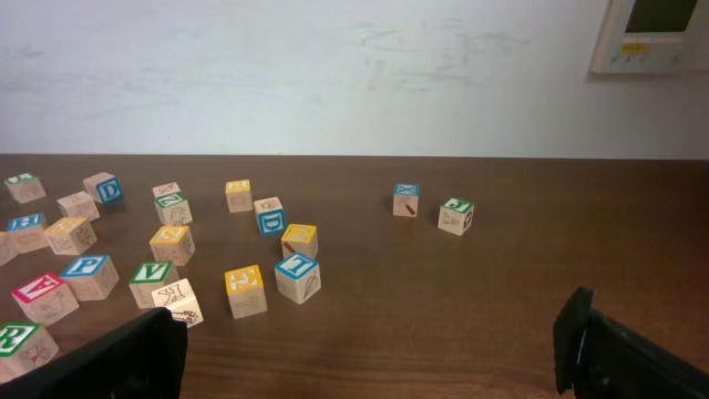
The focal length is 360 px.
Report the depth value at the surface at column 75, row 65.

Looks like 58.5 cm.

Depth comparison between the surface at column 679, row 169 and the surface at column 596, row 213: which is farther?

My answer is the surface at column 679, row 169.

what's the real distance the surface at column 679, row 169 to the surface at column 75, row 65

Best guess: 100.0 cm.

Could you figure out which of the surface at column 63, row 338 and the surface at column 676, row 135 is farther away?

The surface at column 676, row 135.

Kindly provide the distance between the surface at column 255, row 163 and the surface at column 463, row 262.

I get 39.0 cm.

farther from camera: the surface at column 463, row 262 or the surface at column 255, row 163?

Looks like the surface at column 255, row 163.

